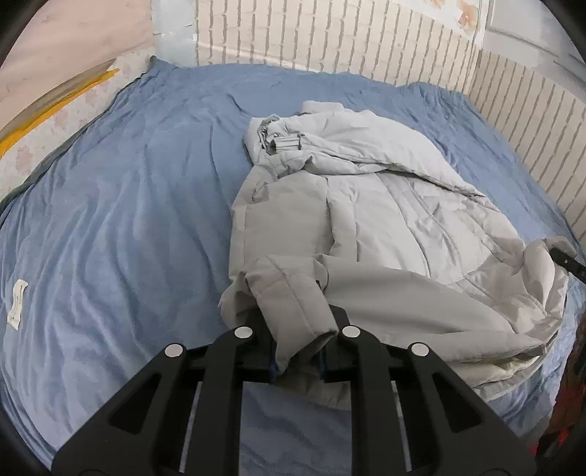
- Tell me which of the rumpled blue sheet at (121, 205) and the point at (241, 138) is more distant from the lens. Reply in plain English.
- That's the point at (241, 138).
- How far from the camera would you say the point at (172, 400) is in millimetres? Reply in plain English.
- Approximately 43 millimetres.
- Would the point at (296, 58) be farther from the viewpoint than the point at (115, 259)?
- yes
- how far is the rumpled blue sheet at (121, 205) from the point at (241, 138) in real life
(in millimetres) Reply in plain English.
- I'd say 268 millimetres.
- What's the distance to the point at (272, 172) from the camera position in millimetres? Reply in plain English.
- I'd estimate 290 millimetres.
- How far away from the viewer does the point at (126, 182) sit in millimetres? Reply in plain English.
- I'd say 317 millimetres.
